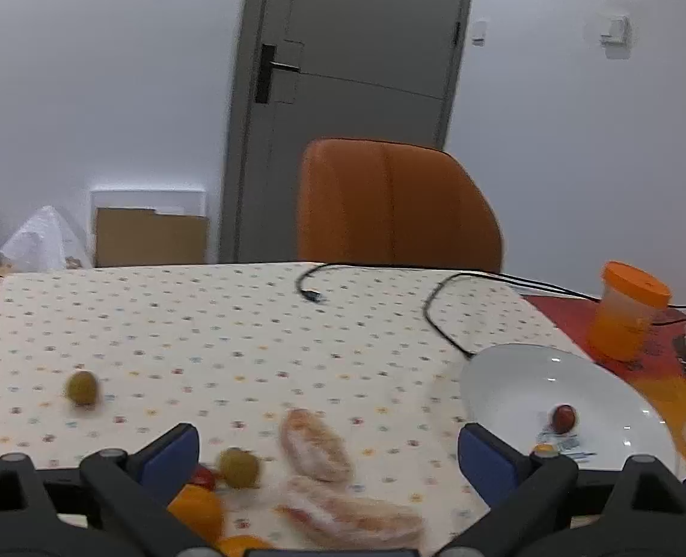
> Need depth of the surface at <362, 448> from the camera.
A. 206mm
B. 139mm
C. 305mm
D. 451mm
C
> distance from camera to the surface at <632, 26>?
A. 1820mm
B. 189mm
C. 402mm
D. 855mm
D
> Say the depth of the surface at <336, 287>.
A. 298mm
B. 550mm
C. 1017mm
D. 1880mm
B
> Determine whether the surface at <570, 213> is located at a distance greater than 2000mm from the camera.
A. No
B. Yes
A
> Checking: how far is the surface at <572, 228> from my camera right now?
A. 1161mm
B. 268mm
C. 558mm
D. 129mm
A
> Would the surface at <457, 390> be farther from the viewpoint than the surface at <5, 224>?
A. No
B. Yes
A
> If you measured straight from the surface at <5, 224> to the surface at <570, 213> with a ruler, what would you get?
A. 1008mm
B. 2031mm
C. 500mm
B
